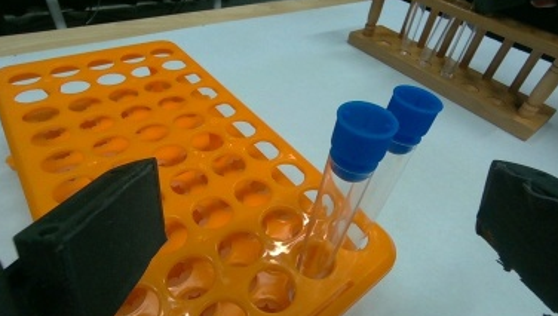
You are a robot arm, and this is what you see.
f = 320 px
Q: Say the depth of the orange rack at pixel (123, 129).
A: 184 mm
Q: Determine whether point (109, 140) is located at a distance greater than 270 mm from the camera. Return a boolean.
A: False
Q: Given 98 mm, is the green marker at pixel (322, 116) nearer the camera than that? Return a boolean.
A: Not found
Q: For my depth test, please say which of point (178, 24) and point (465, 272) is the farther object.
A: Point (178, 24)
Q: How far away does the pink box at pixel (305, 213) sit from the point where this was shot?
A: Not in frame
